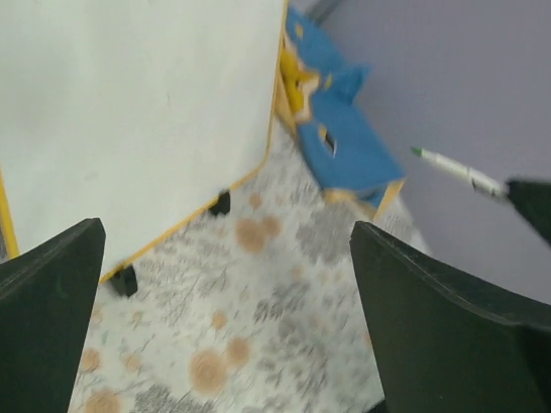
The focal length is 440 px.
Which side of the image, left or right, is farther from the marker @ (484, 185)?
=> left
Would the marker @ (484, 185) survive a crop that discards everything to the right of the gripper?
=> no
